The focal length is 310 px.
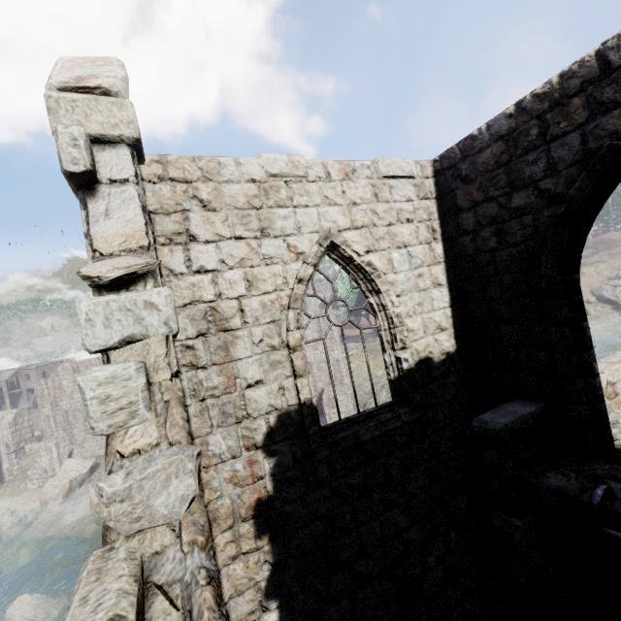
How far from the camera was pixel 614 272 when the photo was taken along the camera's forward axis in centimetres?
3894

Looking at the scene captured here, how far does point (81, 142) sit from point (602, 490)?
5.96 m

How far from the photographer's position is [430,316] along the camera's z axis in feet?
18.7

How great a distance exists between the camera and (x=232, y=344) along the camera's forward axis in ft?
13.9

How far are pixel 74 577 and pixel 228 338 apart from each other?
23.4 m

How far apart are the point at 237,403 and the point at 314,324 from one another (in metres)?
25.0

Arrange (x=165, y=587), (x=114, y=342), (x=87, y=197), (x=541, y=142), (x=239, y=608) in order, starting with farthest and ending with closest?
(x=541, y=142)
(x=239, y=608)
(x=87, y=197)
(x=114, y=342)
(x=165, y=587)

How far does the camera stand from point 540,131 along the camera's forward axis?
14.3ft

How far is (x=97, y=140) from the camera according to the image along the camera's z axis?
96.1 inches

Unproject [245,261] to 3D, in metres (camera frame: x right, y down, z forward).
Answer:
(-0.92, -0.70, 4.41)

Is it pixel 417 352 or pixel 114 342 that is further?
pixel 417 352

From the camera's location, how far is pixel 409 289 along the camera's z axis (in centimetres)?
556

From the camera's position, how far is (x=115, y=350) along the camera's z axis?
2.11 m

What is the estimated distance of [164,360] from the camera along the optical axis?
2143 mm

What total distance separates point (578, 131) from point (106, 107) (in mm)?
5331

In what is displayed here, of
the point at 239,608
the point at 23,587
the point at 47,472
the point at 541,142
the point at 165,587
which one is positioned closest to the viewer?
the point at 165,587

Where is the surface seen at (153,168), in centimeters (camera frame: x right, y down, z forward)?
(-203, -185, 403)

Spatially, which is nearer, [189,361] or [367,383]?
[189,361]

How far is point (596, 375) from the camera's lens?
4.43 metres

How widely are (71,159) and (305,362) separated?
3535 mm

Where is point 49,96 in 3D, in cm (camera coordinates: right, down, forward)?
(-194, -159, 230)

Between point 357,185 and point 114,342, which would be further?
point 357,185

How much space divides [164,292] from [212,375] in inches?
83.0
